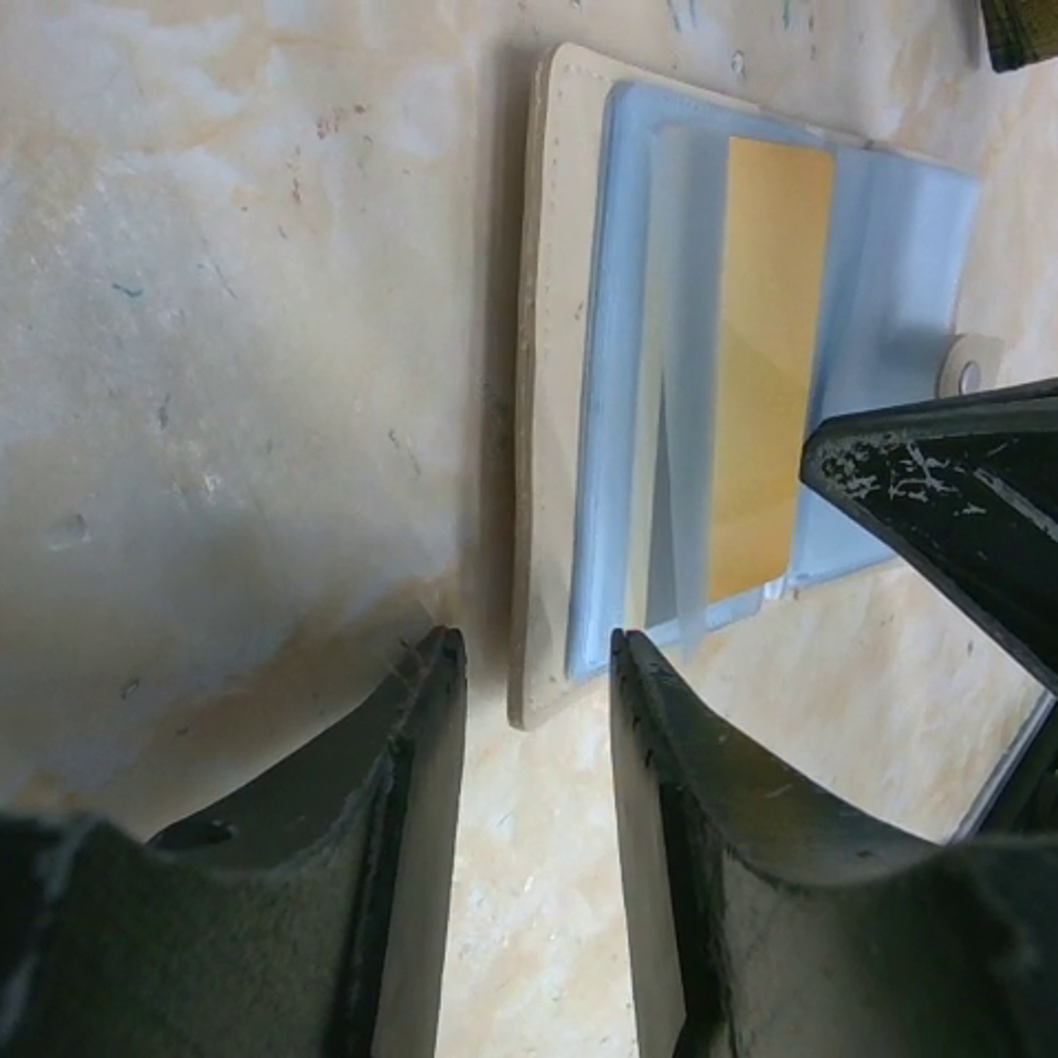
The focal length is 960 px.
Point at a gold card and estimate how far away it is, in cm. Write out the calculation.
Pixel: (768, 353)
Endpoints: (758, 585), (782, 145)
Size in the image = √((782 - 758)² + (585 - 145)²) = 441 px
Physical size ≈ 8.8 cm
Depth = focal length · physical size / size in the image = 960 · 8.8 / 441 = 19.2 cm
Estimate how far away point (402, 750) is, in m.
0.095
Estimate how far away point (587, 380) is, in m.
0.155
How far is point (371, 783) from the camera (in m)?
0.086
